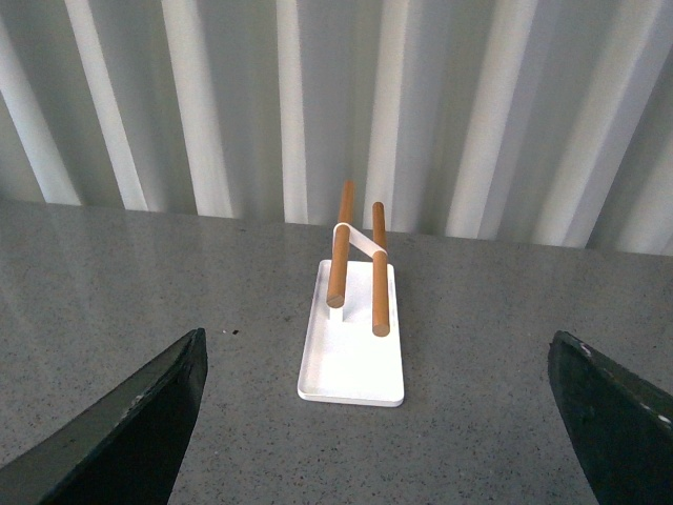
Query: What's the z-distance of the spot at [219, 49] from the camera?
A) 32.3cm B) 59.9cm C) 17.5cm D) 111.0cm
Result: B
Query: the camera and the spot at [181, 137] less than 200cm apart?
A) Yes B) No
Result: A
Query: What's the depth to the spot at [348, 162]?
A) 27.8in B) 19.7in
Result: A
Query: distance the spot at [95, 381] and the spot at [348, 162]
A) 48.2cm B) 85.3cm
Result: A
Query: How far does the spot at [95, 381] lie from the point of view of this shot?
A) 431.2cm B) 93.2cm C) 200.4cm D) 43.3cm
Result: D
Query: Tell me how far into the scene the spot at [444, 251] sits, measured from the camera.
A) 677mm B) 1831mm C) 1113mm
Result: A
